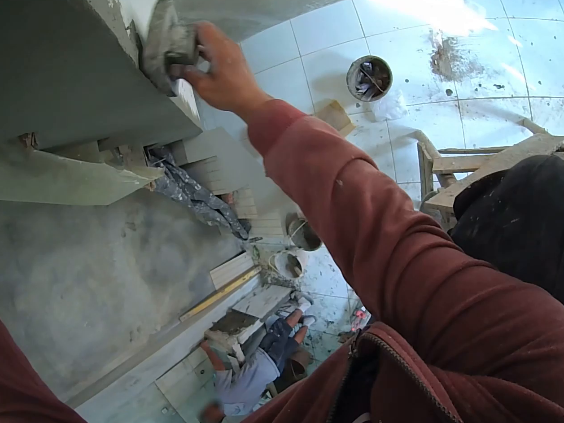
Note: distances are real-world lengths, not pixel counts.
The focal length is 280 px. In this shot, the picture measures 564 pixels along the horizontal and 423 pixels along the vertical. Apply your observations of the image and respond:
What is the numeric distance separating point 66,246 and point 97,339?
0.736m

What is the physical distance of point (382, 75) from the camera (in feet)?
4.840

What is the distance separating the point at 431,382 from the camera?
0.326 ft

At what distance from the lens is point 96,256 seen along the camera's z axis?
1.653 metres

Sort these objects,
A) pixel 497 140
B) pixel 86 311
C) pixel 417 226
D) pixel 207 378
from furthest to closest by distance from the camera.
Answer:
pixel 207 378
pixel 86 311
pixel 497 140
pixel 417 226

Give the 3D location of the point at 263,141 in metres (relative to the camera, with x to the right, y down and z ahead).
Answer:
(-0.019, -0.073, 0.280)

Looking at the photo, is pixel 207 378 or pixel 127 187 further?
pixel 207 378

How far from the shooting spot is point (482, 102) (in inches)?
48.37

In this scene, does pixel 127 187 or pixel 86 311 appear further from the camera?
pixel 86 311

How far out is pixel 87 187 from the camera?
1.743 feet

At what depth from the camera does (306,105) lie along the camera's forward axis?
75.46 inches

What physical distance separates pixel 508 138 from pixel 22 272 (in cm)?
326.5

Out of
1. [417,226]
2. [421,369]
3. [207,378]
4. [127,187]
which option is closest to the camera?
[421,369]

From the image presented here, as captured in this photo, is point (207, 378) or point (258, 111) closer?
point (258, 111)

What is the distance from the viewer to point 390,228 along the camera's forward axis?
21.4cm

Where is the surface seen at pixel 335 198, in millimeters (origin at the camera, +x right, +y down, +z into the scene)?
(49, -12, 251)

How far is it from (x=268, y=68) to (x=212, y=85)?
2.021m

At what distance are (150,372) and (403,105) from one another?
8.944 feet

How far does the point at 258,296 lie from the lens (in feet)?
8.466

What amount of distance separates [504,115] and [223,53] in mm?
1733

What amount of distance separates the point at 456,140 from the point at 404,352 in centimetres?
170.2

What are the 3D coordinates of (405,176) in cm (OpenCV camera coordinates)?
(81.8, -23.1, 169.3)

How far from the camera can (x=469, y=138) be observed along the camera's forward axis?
136.6 cm
